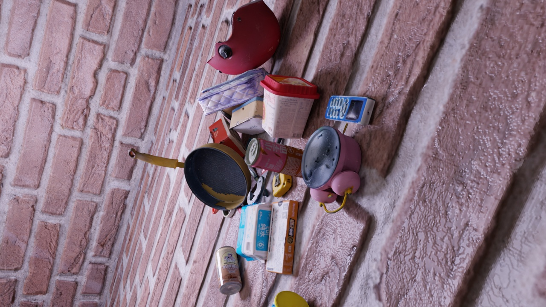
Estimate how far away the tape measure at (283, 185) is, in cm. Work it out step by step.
Edge pixels: (279, 173), (279, 197)
Actual span ≈ 5.6 cm
Span in pixels = 197 - 173 = 24 px
Focal length ≈ 390 px
Distance from the camera = focal length × actual span / span in pixels = 390 × 5.6 / 24 = 91.0 cm
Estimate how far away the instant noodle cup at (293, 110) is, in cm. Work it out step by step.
Edge pixels: (289, 76), (289, 138)
Actual span ≈ 14.0 cm
Span in pixels = 138 - 76 = 62 px
Distance from the camera = focal length × actual span / span in pixels = 390 × 14.0 / 62 = 88.1 cm
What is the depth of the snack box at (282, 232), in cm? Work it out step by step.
Edge pixels: (286, 200), (278, 273)
Actual span ≈ 15.9 cm
Span in pixels = √((286 - 278)² + (273 - 200)²) = 73 px
Distance from the camera = focal length × actual span / span in pixels = 390 × 15.9 / 73 = 84.9 cm
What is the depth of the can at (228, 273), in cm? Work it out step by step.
Edge pixels: (225, 246), (231, 294)
Actual span ≈ 12.8 cm
Span in pixels = √((231 - 225)² + (294 - 246)²) = 48 px
Distance from the camera = focal length × actual span / span in pixels = 390 × 12.8 / 48 = 104.0 cm
